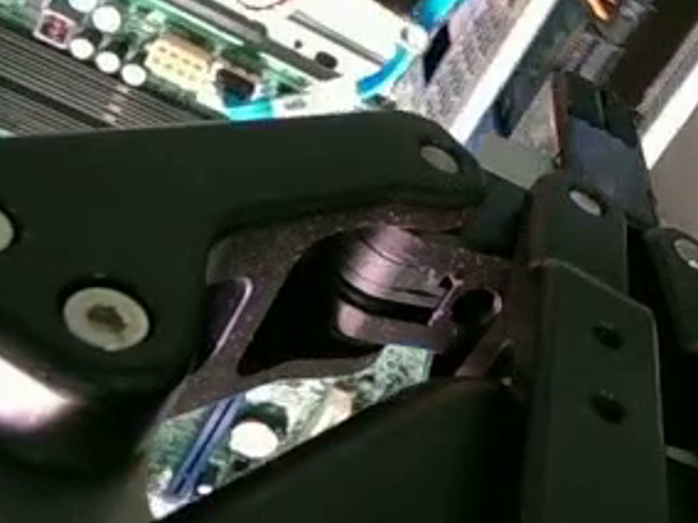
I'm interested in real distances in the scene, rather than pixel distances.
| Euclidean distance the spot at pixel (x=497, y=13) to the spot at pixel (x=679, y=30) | 5.2 cm |
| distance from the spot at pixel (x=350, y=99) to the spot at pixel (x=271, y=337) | 20.4 cm |
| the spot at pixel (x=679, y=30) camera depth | 20.1 cm |
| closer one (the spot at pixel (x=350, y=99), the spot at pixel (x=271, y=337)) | The spot at pixel (x=271, y=337) |
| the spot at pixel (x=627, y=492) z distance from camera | 7.4 cm |
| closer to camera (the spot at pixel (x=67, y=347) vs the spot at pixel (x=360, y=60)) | The spot at pixel (x=67, y=347) |
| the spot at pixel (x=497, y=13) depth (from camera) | 23.8 cm |
